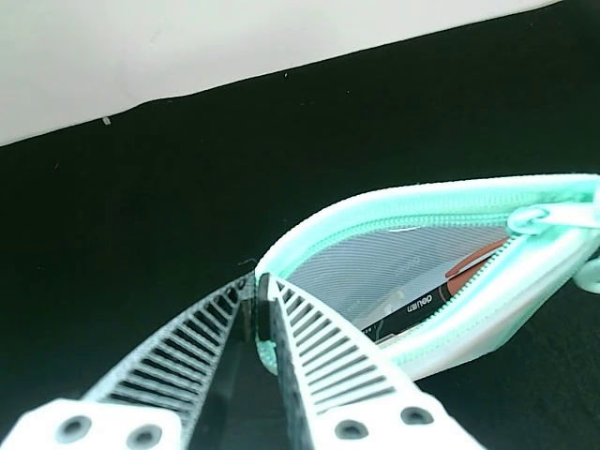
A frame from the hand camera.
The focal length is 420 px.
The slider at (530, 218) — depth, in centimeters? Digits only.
13.4
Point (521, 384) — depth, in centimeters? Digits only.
24.2
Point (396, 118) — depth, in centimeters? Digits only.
25.8
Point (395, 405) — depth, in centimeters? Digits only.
7.8
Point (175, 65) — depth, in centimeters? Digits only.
27.7
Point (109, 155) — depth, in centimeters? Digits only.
26.7
